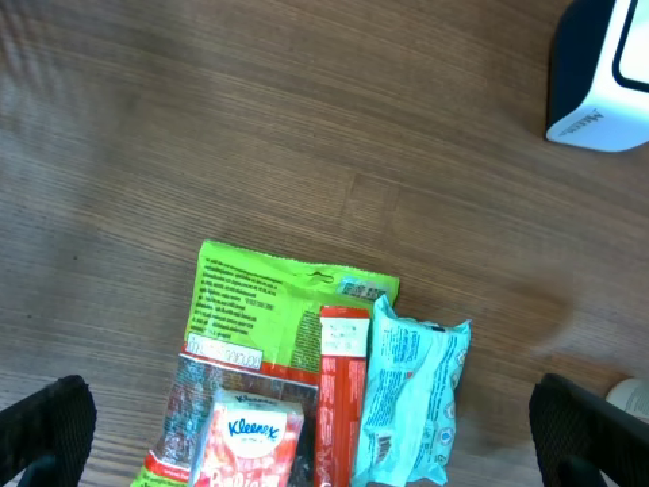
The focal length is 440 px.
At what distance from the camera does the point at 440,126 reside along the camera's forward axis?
353mm

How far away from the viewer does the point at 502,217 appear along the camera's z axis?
0.359m

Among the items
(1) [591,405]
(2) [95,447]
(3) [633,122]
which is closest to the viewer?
(1) [591,405]

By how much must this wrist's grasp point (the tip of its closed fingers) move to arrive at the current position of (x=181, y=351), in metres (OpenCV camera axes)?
(-0.086, 0.034, 0.178)

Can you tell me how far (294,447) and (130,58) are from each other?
0.902ft

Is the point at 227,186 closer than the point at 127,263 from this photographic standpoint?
No

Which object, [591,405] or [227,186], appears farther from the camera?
[227,186]

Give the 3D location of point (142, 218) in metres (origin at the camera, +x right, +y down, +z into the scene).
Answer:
(-0.122, -0.017, 0.291)

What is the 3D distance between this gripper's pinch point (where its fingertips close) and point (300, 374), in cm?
19.5

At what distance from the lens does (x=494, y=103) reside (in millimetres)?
367

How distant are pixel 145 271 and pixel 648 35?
0.387 m

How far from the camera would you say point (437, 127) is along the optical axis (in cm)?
35.2

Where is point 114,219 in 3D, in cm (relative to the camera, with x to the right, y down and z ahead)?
(-13.9, -1.6, 28.7)

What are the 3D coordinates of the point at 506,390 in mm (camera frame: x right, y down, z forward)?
(143, 115, 346)

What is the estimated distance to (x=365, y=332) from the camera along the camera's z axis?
0.950 ft

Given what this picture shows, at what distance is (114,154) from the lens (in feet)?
0.953

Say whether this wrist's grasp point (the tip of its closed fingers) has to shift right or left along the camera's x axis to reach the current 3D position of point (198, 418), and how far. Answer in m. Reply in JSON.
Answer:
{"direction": "left", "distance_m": 0.074}

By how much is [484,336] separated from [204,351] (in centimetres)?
21.3

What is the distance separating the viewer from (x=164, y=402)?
285 millimetres

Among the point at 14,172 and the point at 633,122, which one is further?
the point at 633,122

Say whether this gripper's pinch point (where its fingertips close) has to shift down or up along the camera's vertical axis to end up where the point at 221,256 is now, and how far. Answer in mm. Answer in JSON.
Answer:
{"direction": "up", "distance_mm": 26}

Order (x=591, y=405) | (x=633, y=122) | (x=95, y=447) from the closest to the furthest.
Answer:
(x=591, y=405) < (x=95, y=447) < (x=633, y=122)

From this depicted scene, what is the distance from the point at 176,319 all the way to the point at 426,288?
18.4 cm

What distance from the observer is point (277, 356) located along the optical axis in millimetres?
281

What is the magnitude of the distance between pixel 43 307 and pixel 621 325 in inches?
17.57

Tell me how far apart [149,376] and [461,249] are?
9.67 inches

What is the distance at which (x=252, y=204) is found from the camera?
1.018ft
